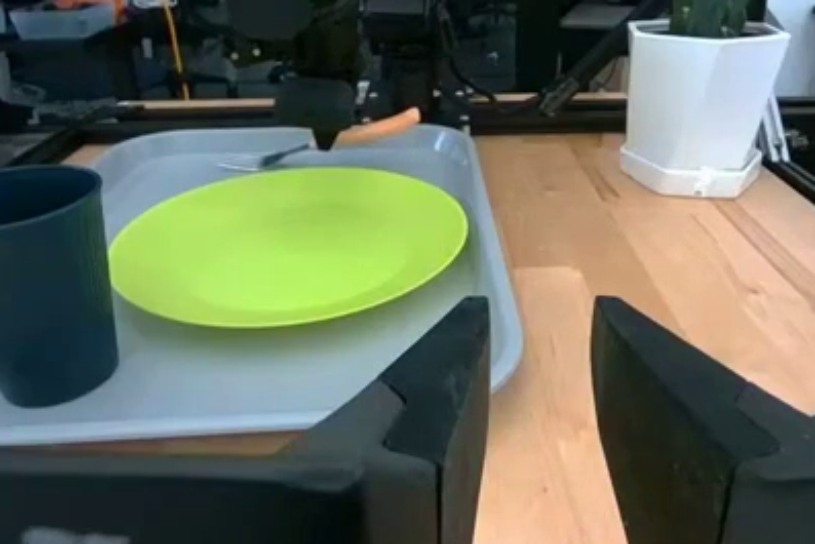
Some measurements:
In the end effector's frame, the tray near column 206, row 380's up/down displacement from the approach line is 15.0 centimeters down.
The distance from the camera to the cup near column 5, row 228 is 28.5 centimeters.
Aligning the TCP with the tray requires a shift to the left.
From the fingertips, the distance to the plate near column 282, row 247 comes to 40.9 centimeters.
The left/right gap between the gripper fingers and the cup near column 5, row 228 measures 21.5 centimeters to the left.
